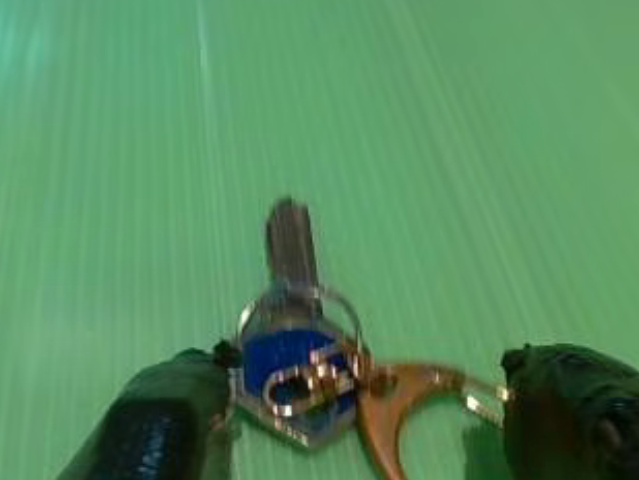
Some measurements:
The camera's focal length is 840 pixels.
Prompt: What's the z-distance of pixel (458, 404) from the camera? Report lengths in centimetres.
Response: 11.6 cm

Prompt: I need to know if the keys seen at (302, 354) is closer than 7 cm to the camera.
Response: No

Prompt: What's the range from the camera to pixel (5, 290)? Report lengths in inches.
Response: 5.0 in

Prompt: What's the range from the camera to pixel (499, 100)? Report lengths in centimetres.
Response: 16.9 cm

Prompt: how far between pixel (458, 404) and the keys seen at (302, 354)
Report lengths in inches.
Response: 0.9 in

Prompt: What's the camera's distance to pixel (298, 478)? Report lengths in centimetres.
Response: 10.8 cm

